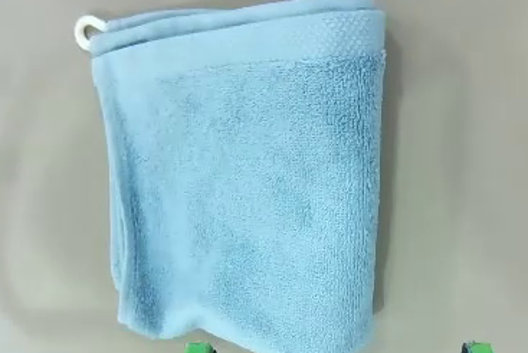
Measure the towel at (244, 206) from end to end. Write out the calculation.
Physical size ≈ 17.6 cm
Opposite edges: (228, 9), (256, 352)
Size in the image = sqrt((256 - 228)^2 + (352 - 9)^2) = 344 px
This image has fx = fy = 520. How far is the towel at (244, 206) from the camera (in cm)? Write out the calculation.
Depth = focal length * physical size / size in the image = 520 * 17.6 / 344 = 26.6 cm
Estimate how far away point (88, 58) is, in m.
0.287
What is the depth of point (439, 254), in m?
0.266
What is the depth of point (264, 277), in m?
0.275
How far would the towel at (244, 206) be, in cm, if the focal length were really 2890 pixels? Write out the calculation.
Depth = focal length * physical size / size in the image = 2890 * 17.6 / 344 = 147.9 cm
